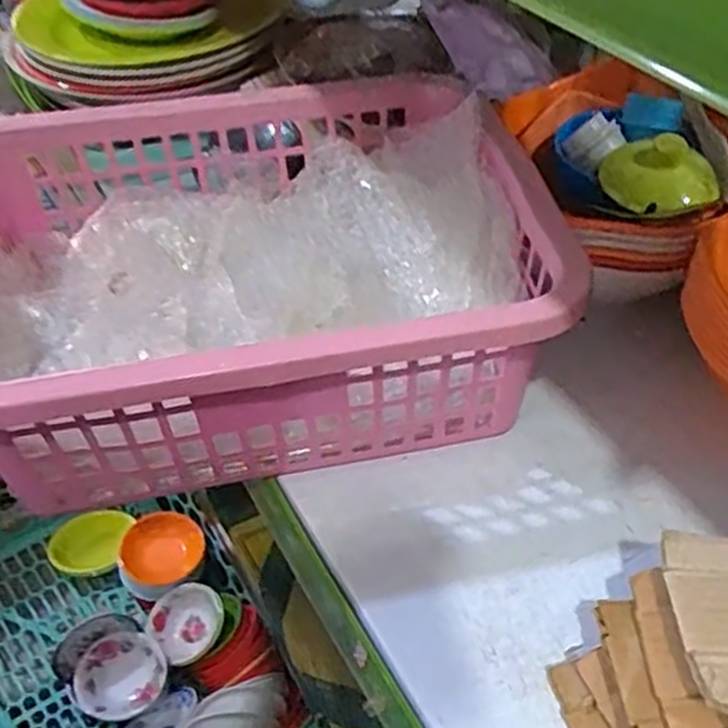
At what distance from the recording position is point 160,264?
573 mm

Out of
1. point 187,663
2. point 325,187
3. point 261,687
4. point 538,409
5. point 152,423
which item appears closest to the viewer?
point 152,423

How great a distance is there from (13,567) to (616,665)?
774mm

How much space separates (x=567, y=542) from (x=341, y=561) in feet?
0.50

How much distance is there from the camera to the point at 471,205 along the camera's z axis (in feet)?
1.99

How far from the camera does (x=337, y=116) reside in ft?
2.28

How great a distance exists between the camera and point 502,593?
1.603 feet

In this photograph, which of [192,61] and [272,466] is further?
[192,61]

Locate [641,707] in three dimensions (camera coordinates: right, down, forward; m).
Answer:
(0.139, 0.171, 0.373)

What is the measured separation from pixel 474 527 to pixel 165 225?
34.5 centimetres

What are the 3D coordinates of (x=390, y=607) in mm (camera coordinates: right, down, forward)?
(16, 153, 487)

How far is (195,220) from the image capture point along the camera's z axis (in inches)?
25.69

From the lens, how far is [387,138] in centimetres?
68.6

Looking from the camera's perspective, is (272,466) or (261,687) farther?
(261,687)

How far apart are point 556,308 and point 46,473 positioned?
1.077 ft

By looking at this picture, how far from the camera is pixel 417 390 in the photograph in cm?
51.6

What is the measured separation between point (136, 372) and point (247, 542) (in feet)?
0.93

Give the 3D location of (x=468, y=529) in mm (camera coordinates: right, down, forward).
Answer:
(71, 111, 523)

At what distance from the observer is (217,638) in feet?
2.71

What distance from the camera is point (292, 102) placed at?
66.6cm

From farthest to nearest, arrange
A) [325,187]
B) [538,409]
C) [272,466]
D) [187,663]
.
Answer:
[187,663], [325,187], [538,409], [272,466]

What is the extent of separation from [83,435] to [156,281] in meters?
0.12

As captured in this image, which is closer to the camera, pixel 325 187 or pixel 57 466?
pixel 57 466
